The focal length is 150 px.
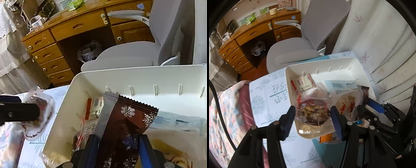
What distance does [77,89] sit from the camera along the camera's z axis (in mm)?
350

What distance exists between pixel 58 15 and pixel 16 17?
0.443 metres

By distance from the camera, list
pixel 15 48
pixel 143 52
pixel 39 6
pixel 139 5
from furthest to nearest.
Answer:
pixel 39 6, pixel 15 48, pixel 139 5, pixel 143 52

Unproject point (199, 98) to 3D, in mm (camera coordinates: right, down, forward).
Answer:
(225, 28, 283)

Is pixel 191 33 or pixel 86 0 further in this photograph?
pixel 86 0

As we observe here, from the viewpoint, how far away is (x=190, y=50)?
0.498m

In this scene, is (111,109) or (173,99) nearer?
(111,109)

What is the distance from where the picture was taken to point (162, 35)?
498 mm

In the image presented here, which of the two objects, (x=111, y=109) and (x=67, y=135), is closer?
(x=111, y=109)

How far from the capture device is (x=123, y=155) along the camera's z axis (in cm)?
11.4

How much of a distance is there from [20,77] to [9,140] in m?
1.005

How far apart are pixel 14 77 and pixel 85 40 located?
0.905 m

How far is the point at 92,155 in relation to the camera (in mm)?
92

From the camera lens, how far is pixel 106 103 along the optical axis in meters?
0.130

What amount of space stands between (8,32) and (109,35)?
3.540ft

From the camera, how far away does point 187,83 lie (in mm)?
286

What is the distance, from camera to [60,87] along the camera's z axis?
0.491 m

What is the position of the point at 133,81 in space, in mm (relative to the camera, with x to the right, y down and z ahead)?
(71, -7, 329)

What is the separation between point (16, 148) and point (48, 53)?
0.957m

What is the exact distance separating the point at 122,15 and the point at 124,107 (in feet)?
2.774

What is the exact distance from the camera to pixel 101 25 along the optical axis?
3.449 feet

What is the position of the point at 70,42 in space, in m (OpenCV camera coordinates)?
(-0.346, -0.424, 1.416)

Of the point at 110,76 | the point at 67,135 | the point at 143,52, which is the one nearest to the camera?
the point at 67,135
